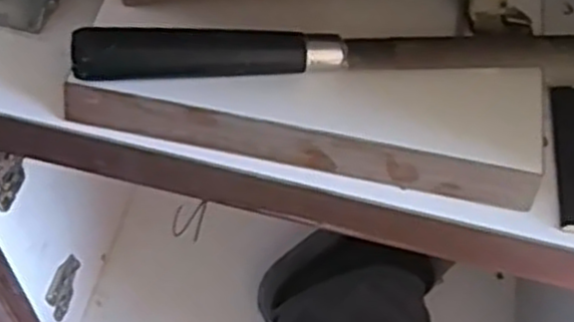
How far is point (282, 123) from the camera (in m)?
0.359
